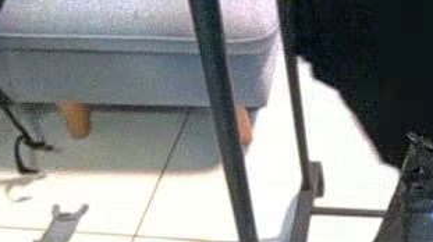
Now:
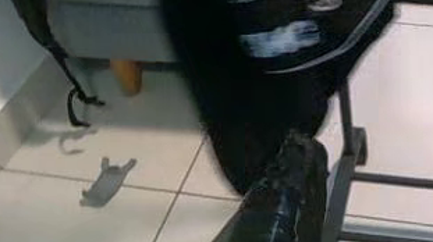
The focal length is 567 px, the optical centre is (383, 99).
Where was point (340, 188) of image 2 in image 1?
[301, 223]
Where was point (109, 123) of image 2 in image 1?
[58, 168]
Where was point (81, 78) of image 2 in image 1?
[27, 124]
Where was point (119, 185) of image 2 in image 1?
[71, 232]
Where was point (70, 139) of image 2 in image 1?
[17, 187]
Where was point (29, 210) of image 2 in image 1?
out of view
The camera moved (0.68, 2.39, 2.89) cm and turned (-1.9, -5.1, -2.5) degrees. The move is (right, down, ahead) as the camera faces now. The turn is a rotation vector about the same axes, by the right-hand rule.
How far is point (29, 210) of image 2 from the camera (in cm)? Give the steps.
Match in image 1: out of view, so can't triangulate
Depth ≈ 93.8 cm
